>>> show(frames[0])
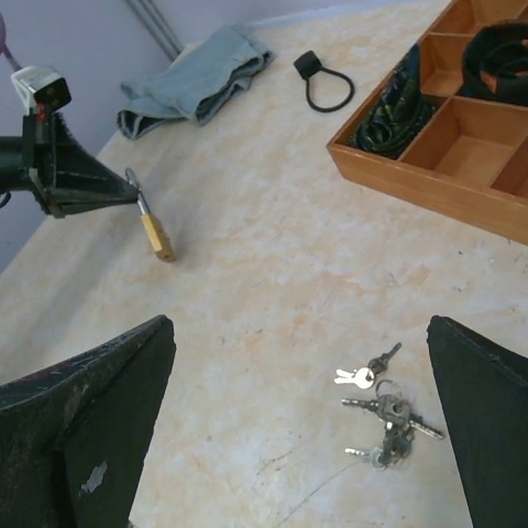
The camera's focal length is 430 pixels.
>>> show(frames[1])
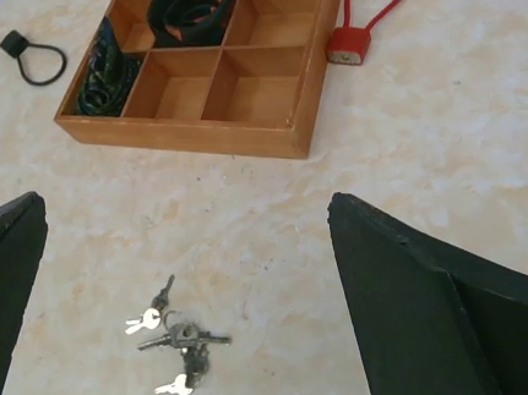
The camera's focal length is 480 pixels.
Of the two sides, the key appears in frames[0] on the right.
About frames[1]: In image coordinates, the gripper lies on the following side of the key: right.
